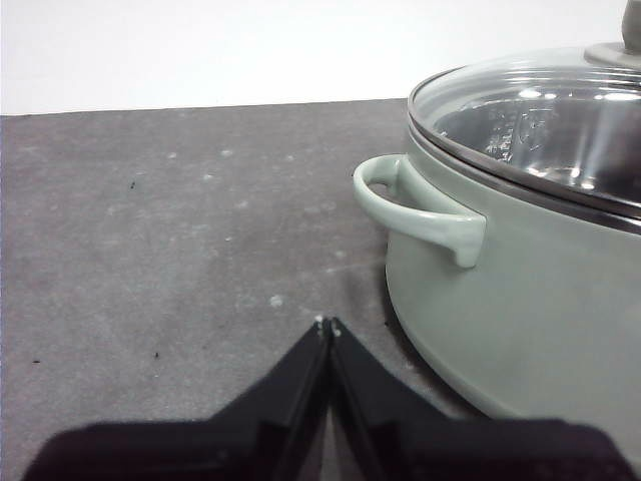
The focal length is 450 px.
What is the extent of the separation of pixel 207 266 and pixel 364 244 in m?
0.130

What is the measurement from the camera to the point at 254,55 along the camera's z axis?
27.12 inches

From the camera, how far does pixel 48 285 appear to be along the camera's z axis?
34.1 centimetres

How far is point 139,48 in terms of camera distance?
2.162ft

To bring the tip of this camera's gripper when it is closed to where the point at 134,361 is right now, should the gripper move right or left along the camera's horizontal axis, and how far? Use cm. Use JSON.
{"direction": "left", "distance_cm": 11.8}

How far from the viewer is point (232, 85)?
2.314 feet

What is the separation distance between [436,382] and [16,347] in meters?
0.261

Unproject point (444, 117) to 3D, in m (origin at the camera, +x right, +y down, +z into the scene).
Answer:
(0.070, -0.075, 0.276)

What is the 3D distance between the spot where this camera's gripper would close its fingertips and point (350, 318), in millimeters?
180

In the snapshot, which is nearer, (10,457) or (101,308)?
(10,457)

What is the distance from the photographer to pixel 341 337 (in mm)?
116

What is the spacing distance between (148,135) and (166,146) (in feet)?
0.178

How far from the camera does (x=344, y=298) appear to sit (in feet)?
1.074

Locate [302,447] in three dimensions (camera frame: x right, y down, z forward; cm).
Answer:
(-0.5, 3.9, 8.7)

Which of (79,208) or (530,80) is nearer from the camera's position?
(530,80)

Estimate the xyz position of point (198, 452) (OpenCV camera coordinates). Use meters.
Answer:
(-0.015, 0.024, 0.053)

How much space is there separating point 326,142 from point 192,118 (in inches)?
8.45

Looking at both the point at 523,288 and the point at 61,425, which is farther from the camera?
the point at 61,425

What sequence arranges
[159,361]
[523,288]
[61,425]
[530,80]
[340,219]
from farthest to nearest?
[340,219] → [530,80] → [159,361] → [61,425] → [523,288]

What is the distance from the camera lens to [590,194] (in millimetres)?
153

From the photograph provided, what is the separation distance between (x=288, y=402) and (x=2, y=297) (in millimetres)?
335

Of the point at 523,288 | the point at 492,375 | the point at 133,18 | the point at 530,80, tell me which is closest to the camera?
the point at 523,288

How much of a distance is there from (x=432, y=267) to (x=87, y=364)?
21.3 centimetres

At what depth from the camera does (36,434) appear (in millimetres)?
238

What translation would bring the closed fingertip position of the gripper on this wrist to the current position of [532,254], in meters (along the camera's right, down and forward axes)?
(0.078, -0.022, 0.041)

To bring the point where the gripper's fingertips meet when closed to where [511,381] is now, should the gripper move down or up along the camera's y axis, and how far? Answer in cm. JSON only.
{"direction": "down", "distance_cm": 3.6}

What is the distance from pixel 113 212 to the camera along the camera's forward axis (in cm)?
43.3
